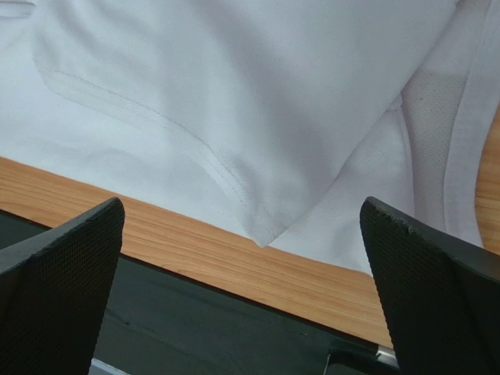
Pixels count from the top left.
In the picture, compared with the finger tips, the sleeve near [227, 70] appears higher.
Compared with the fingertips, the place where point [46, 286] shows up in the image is lower.
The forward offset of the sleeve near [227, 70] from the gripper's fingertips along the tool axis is 8 cm.
